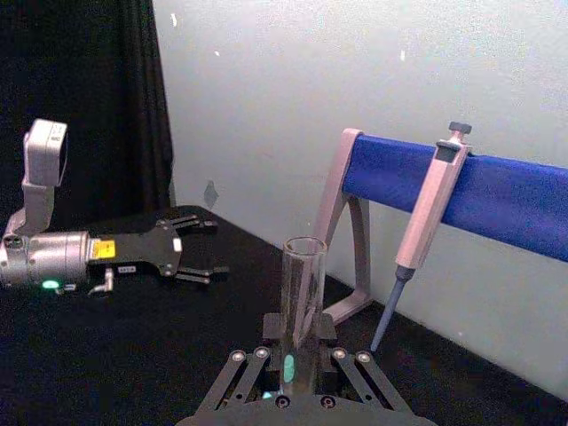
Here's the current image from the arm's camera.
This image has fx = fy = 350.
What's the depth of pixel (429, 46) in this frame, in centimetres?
42.4

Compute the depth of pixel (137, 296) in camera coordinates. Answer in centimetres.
53.7

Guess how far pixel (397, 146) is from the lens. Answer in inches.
14.5

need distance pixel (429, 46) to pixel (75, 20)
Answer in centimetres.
79.1

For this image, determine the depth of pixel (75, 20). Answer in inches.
31.4

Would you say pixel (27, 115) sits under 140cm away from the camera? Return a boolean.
True

